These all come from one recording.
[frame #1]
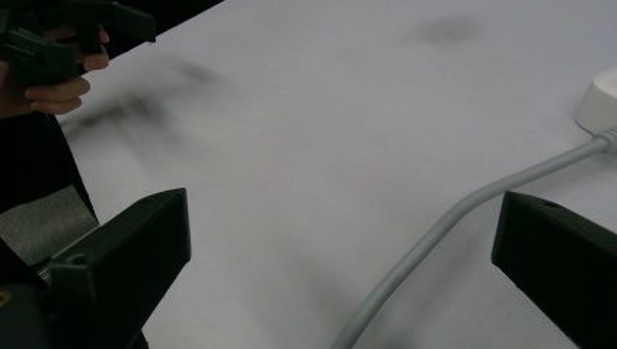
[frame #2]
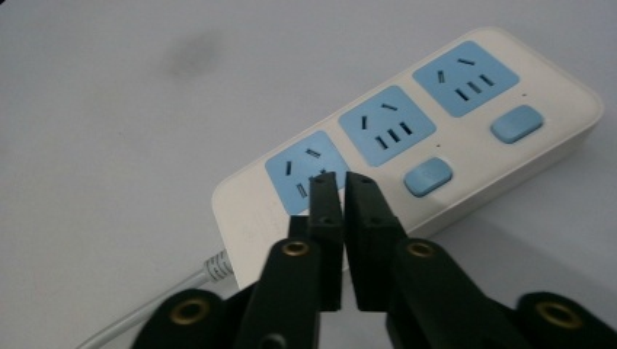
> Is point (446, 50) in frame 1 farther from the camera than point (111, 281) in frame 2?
Yes.
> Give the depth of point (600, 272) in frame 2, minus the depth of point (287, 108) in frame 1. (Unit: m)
-0.163 m.
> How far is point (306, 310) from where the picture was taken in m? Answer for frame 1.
0.162 m.
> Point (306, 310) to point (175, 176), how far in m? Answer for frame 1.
0.164 m.
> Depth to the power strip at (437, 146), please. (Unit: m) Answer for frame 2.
0.134 m.
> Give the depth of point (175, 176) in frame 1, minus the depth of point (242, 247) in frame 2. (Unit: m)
0.122 m.
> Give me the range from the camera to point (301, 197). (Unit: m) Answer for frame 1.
0.213 m.
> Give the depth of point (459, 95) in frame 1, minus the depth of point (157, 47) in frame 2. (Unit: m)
-0.048 m.
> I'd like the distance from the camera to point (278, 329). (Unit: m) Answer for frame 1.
0.160 m.
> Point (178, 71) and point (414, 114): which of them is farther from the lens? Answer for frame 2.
Point (178, 71).
